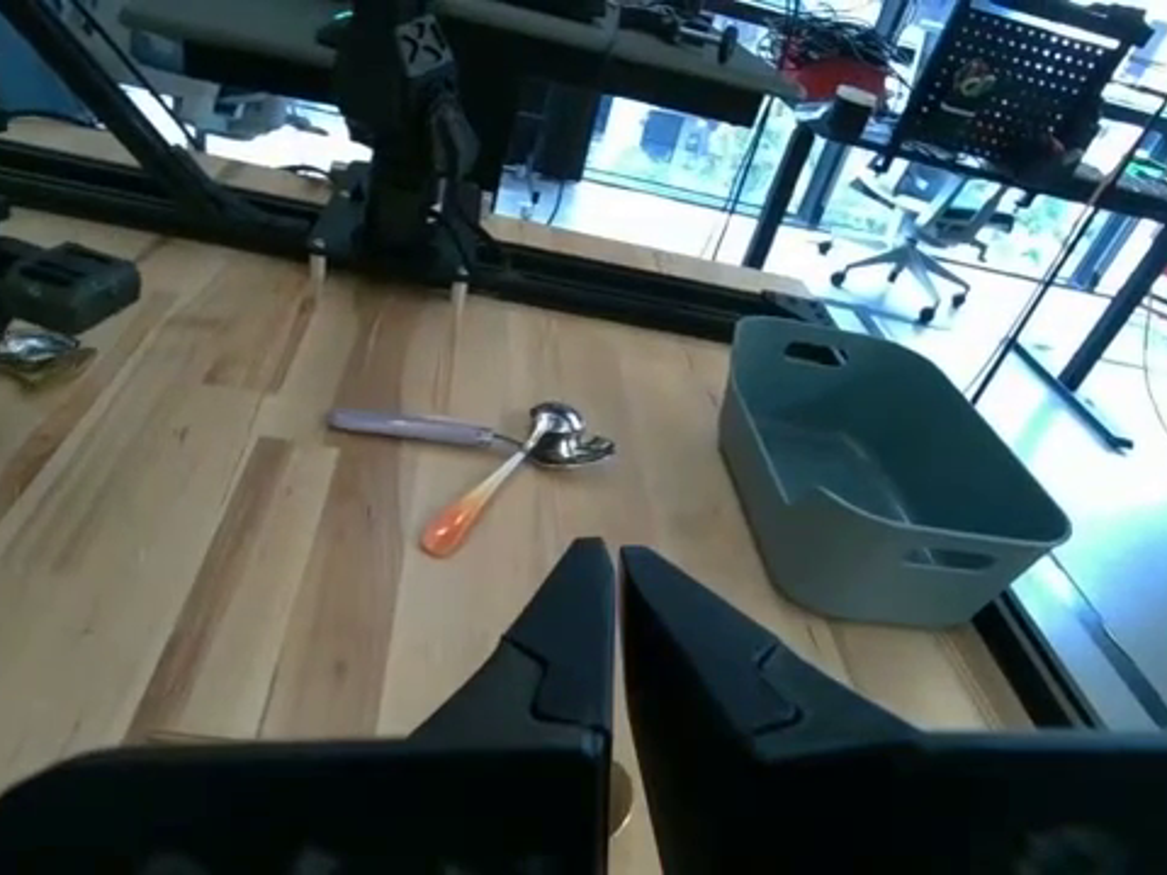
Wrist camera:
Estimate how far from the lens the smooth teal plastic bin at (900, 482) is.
Roughly 20.6 inches from the viewpoint.
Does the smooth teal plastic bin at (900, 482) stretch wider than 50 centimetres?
no
